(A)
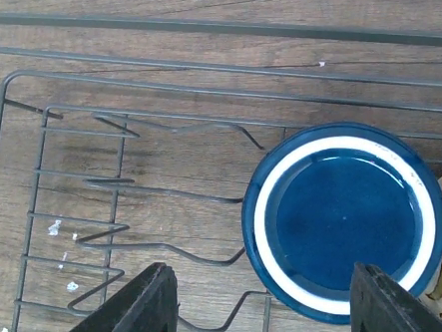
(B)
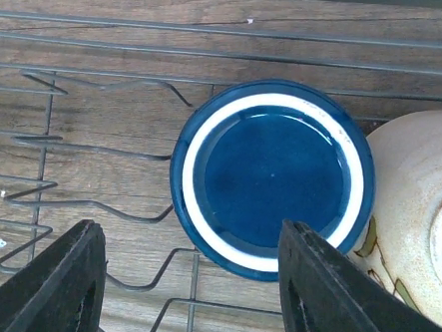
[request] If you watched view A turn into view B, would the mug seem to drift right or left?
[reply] left
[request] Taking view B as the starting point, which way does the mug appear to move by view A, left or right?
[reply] right
